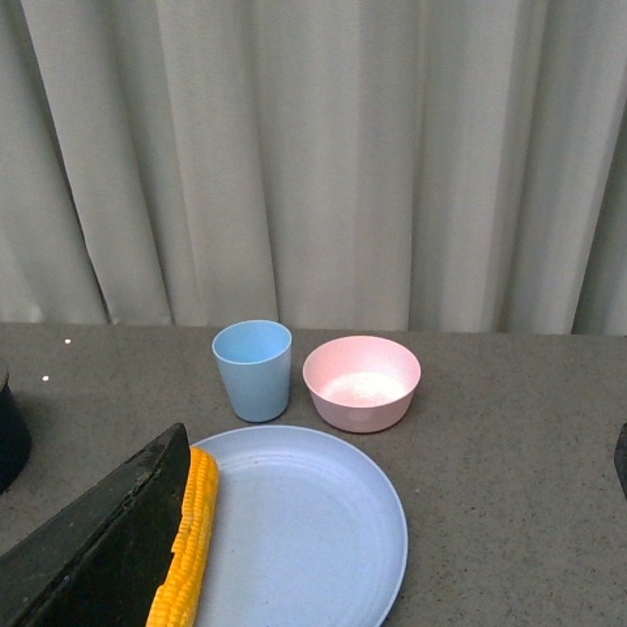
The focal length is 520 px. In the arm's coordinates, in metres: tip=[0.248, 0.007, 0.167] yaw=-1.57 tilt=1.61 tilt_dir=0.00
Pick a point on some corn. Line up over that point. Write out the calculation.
Corn: at (175, 600)
Going straight down, the gripper lands: below the picture
Gap right in the picture ≈ -0.124 m
Gap up in the picture ≈ 0.126 m
Picture right, in the arm's axes = (cos(yaw), sin(yaw)) = (cos(-1.57), sin(-1.57)) = (0.001, -1.000)
Picture up, in the arm's axes = (-sin(yaw), cos(yaw)) = (1.000, 0.001)
Move = gap right · picture right + gap up · picture up = -0.124 · (0.001, -1.000) + 0.126 · (1.000, 0.001) = (0.126, 0.124) m
Target = tip + move = (0.248, 0.007) + (0.126, 0.124) = (0.374, 0.131) m
Distance to move = √(0.126² + 0.124²) = 0.177 m
Lined up already (within 0.02 m)? 0.177 ≥ 0.02, so no
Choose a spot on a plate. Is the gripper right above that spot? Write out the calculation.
Plate: at (310, 528)
Going straight down, the gripper lands: below the picture
Gap right in the picture ≈ -0.048 m
Gap up in the picture ≈ 0.212 m
Picture right, in the arm's axes = (cos(yaw), sin(yaw)) = (cos(-1.57), sin(-1.57)) = (0.001, -1.000)
Picture up, in the arm's axes = (-sin(yaw), cos(yaw)) = (1.000, 0.001)
Move = gap right · picture right + gap up · picture up = -0.048 · (0.001, -1.000) + 0.212 · (1.000, 0.001) = (0.212, 0.048) m
Target = tip + move = (0.248, 0.007) + (0.212, 0.048) = (0.460, 0.055) m
Distance to move = √(0.212² + 0.048²) = 0.217 m
Lined up (within 0.02 m)? 0.217 ≥ 0.02, so no
